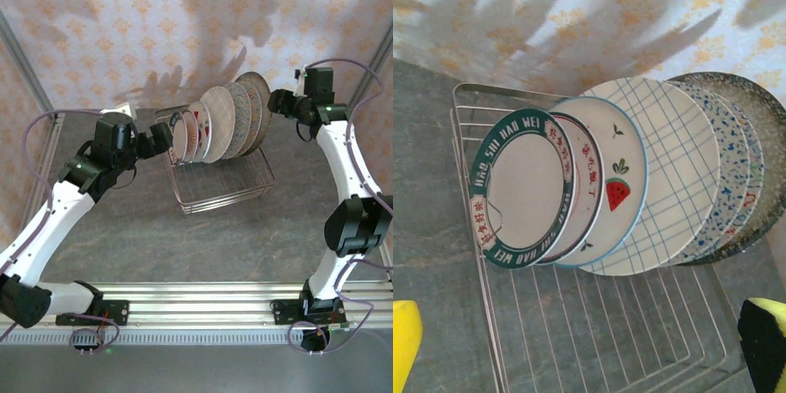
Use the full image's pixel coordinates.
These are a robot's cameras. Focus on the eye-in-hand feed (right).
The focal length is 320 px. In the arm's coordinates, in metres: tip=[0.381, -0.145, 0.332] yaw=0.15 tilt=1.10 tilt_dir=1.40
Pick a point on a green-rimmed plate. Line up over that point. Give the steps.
Green-rimmed plate: at (525, 187)
Spot straight below the gripper: (423, 373)
Gap right in the picture ≈ 0.053 m
Gap up in the picture ≈ 0.182 m
Picture right, in the arm's axes = (cos(yaw), sin(yaw)) = (cos(0.15), sin(0.15)) = (0.989, 0.149)
Picture up, in the arm's axes = (-sin(yaw), cos(yaw)) = (-0.149, 0.989)
Move = gap right × picture right + gap up × picture up = 0.053 × (0.989, 0.149) + 0.182 × (-0.149, 0.989) = (0.025, 0.188) m
Goal = tip + move = (0.381, -0.145) + (0.025, 0.188) = (0.406, 0.043) m
Length of the move = √(0.025² + 0.188²) = 0.190 m
Lined up to begin with (within 0.02 m)? 0.190 ≥ 0.02, so no
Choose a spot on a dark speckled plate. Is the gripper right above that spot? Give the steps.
Dark speckled plate: at (777, 134)
Spot straight below the gripper: (423, 373)
Gap right in the picture ≈ 0.303 m
Gap up in the picture ≈ 0.243 m
Picture right, in the arm's axes = (cos(yaw), sin(yaw)) = (cos(0.15), sin(0.15)) = (0.989, 0.149)
Picture up, in the arm's axes = (-sin(yaw), cos(yaw)) = (-0.149, 0.989)
Move = gap right × picture right + gap up × picture up = 0.303 × (0.989, 0.149) + 0.243 × (-0.149, 0.989) = (0.263, 0.285) m
Goal = tip + move = (0.381, -0.145) + (0.263, 0.285) = (0.644, 0.140) m
Length of the move = √(0.263² + 0.285²) = 0.388 m
Lined up (within 0.02 m)? 0.388 ≥ 0.02, so no
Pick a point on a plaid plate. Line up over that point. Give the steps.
Plaid plate: at (681, 171)
Spot straight below the gripper: (423, 373)
Gap right in the picture ≈ 0.205 m
Gap up in the picture ≈ 0.200 m
Picture right, in the arm's axes = (cos(yaw), sin(yaw)) = (cos(0.15), sin(0.15)) = (0.989, 0.149)
Picture up, in the arm's axes = (-sin(yaw), cos(yaw)) = (-0.149, 0.989)
Move = gap right × picture right + gap up × picture up = 0.205 × (0.989, 0.149) + 0.200 × (-0.149, 0.989) = (0.173, 0.228) m
Goal = tip + move = (0.381, -0.145) + (0.173, 0.228) = (0.554, 0.083) m
Length of the move = √(0.173² + 0.228²) = 0.286 m
Lined up to begin with (within 0.02 m)? 0.286 ≥ 0.02, so no
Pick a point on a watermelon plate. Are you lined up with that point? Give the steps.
Watermelon plate: at (621, 159)
Spot straight below the gripper: (423, 373)
Gap right in the picture ≈ 0.136 m
Gap up in the picture ≈ 0.205 m
Picture right, in the arm's axes = (cos(yaw), sin(yaw)) = (cos(0.15), sin(0.15)) = (0.989, 0.149)
Picture up, in the arm's axes = (-sin(yaw), cos(yaw)) = (-0.149, 0.989)
Move = gap right × picture right + gap up × picture up = 0.136 × (0.989, 0.149) + 0.205 × (-0.149, 0.989) = (0.104, 0.223) m
Goal = tip + move = (0.381, -0.145) + (0.104, 0.223) = (0.485, 0.078) m
Length of the move = √(0.104² + 0.223²) = 0.246 m
Lined up (within 0.02 m)? 0.246 ≥ 0.02, so no
